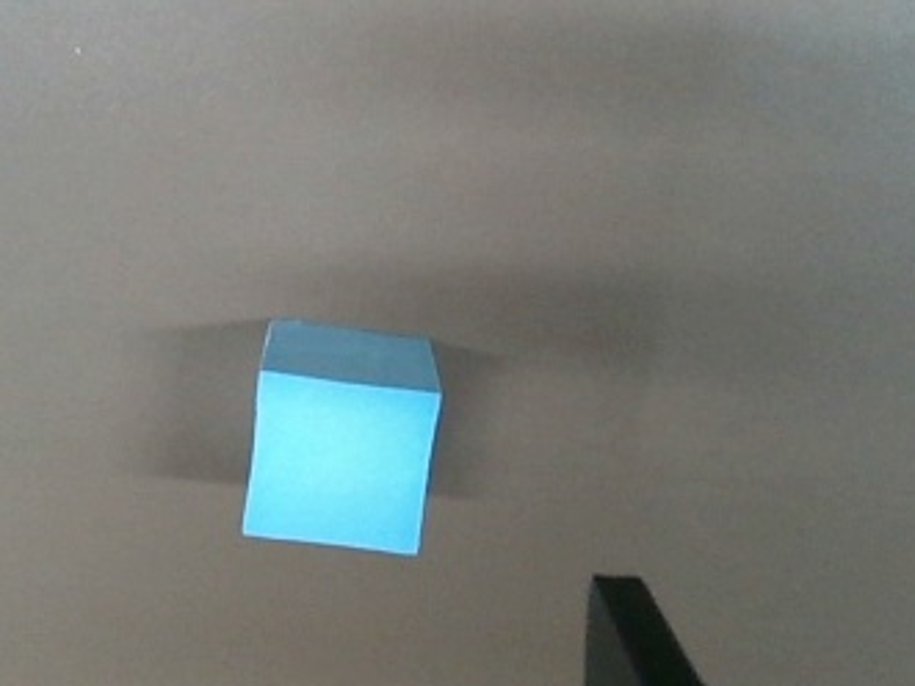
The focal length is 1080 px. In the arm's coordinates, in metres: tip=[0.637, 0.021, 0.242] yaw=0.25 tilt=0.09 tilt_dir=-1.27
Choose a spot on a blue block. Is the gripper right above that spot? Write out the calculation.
Blue block: at (346, 396)
Where the gripper would land: (310, 282)
Error right in the image ≈ 0.013 m
Error up in the image ≈ -0.026 m
Image right, in the arm's axes = (cos(yaw), sin(yaw)) = (cos(0.25), sin(0.25)) = (0.969, 0.247)
Image up, in the arm's axes = (-sin(yaw), cos(yaw)) = (-0.247, 0.969)
Move = error right × image right + error up × image up = 0.013 × (0.969, 0.247) + (-0.026) × (-0.247, 0.969) = (0.019, -0.022) m
New position = tip + move = (0.637, 0.021) + (0.019, -0.022) = (0.656, -0.001) m
Distance to move = √(0.019² + (-0.022)²) = 0.029 m
Lined up (within 0.02 m)? 0.029 ≥ 0.02, so no
